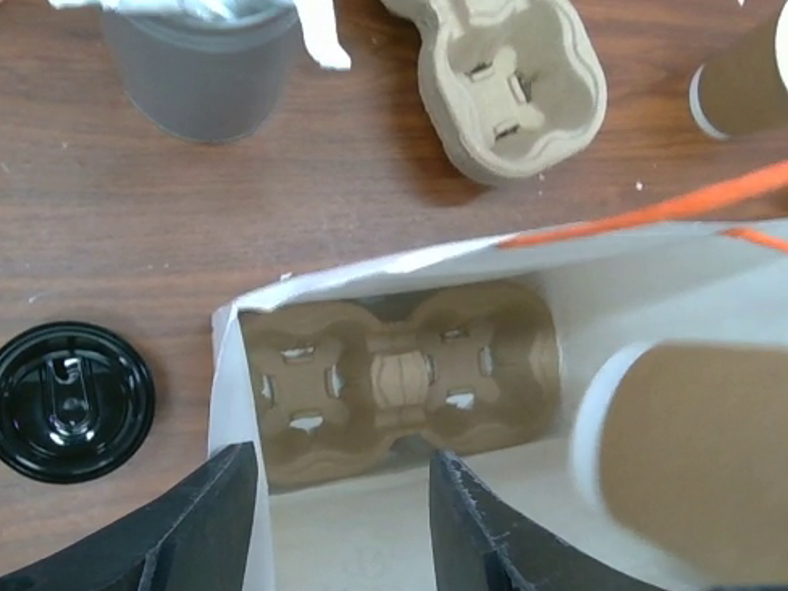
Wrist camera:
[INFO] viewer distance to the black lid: 14.0 inches.
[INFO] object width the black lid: 3.5 inches.
